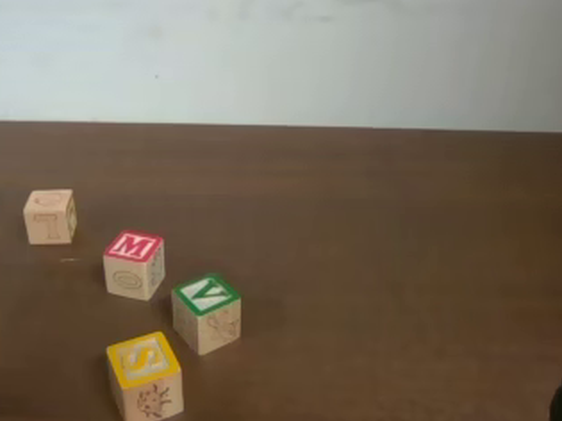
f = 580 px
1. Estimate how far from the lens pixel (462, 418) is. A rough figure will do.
31 centimetres
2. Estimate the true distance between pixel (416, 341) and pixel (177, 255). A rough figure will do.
17 centimetres
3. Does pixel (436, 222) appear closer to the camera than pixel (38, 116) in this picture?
yes
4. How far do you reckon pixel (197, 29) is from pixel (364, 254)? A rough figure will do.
29 centimetres
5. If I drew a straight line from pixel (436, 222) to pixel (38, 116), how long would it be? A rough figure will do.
42 centimetres
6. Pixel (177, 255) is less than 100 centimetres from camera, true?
yes
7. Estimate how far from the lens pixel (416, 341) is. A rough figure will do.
36 centimetres
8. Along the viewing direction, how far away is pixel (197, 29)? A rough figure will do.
57 centimetres
